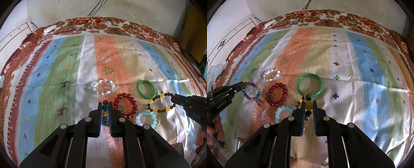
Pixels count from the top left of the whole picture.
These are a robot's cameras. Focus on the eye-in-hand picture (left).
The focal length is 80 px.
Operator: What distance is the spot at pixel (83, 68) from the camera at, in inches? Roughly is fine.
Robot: 10in.
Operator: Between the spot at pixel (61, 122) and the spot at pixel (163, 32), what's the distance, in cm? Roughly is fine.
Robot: 138cm.
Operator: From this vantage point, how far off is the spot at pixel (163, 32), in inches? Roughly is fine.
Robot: 28in.
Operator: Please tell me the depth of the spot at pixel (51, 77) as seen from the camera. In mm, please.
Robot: 226mm.
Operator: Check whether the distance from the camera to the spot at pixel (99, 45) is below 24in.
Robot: Yes.
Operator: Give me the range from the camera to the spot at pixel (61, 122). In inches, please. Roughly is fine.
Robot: 6in.
